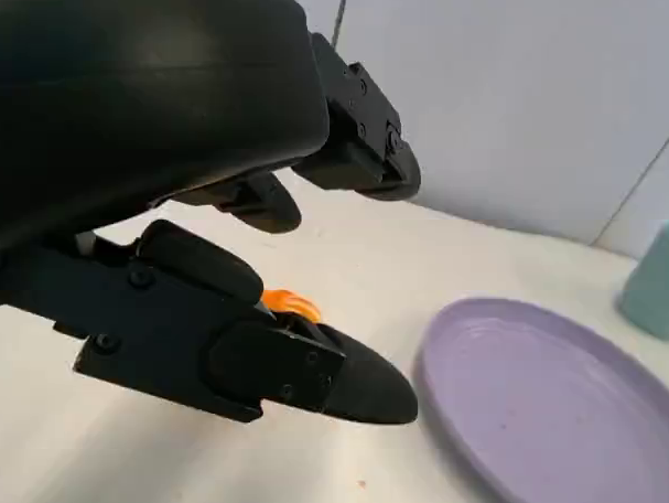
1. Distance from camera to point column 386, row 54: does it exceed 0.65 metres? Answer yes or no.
No
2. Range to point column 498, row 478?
0.246 metres
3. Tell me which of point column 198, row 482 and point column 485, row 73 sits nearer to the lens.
Point column 198, row 482
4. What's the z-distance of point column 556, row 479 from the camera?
0.276 metres
